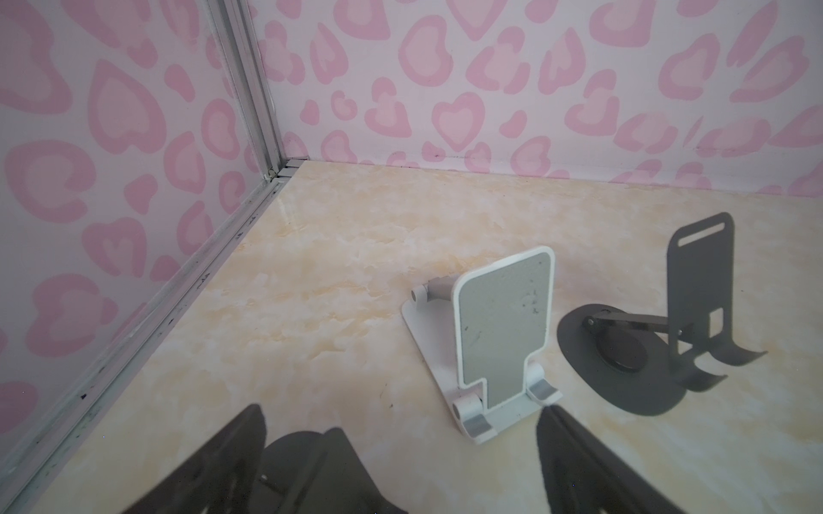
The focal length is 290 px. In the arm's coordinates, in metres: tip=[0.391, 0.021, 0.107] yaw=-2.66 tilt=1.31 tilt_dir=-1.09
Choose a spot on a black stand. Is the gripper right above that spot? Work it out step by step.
Black stand: at (695, 312)
Going straight down, the gripper lands at: (396, 498)
Error right in the image ≈ 0.172 m
Error up in the image ≈ 0.066 m
Image right, in the arm's axes = (cos(yaw), sin(yaw)) = (cos(-2.66), sin(-2.66)) = (-0.886, -0.463)
Image up, in the arm's axes = (-sin(yaw), cos(yaw)) = (0.463, -0.886)
Move = error right × image right + error up × image up = 0.172 × (-0.886, -0.463) + 0.066 × (0.463, -0.886) = (-0.122, -0.138) m
New position = tip + move = (0.391, 0.021) + (-0.122, -0.138) = (0.269, -0.117) m
Length of the move = √((-0.122)² + (-0.138)²) = 0.184 m
Lined up (within 0.02 m)? 0.184 ≥ 0.02, so no
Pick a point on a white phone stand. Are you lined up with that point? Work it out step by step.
White phone stand: at (503, 333)
Going straight down, the gripper lands at: (396, 498)
Error right in the image ≈ 0.058 m
Error up in the image ≈ 0.055 m
Image right, in the arm's axes = (cos(yaw), sin(yaw)) = (cos(-2.66), sin(-2.66)) = (-0.886, -0.463)
Image up, in the arm's axes = (-sin(yaw), cos(yaw)) = (0.463, -0.886)
Move = error right × image right + error up × image up = 0.058 × (-0.886, -0.463) + 0.055 × (0.463, -0.886) = (-0.026, -0.076) m
New position = tip + move = (0.391, 0.021) + (-0.026, -0.076) = (0.365, -0.055) m
Length of the move = √((-0.026)² + (-0.076)²) = 0.080 m
Lined up (within 0.02 m)? 0.080 ≥ 0.02, so no
